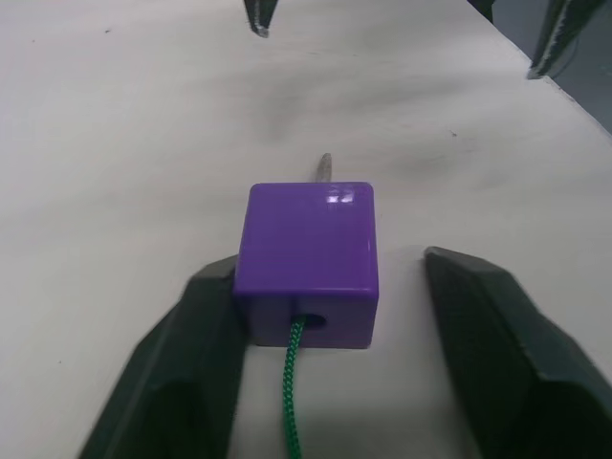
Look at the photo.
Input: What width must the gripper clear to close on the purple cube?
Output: Close to 2.8 cm.
